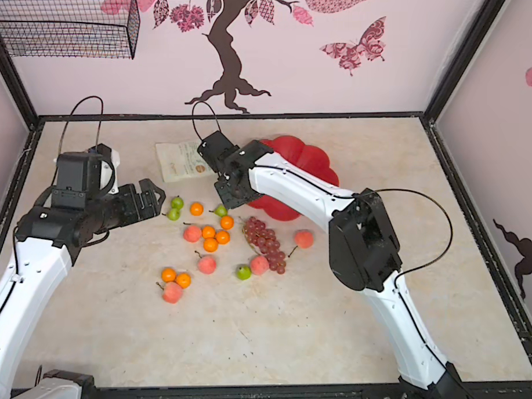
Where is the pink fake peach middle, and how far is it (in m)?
(206, 264), 0.906 m
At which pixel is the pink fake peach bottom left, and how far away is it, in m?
(172, 293), 0.867 m
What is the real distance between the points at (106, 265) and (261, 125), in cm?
57.6
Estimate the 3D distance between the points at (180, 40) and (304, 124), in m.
0.432
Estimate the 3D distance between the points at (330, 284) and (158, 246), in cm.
39.6
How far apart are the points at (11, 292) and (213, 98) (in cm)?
85.8
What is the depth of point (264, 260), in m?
0.924
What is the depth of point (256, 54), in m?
1.138
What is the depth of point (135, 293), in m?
0.907
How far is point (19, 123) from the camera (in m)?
1.217
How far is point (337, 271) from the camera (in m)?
0.635
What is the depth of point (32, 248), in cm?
51.7
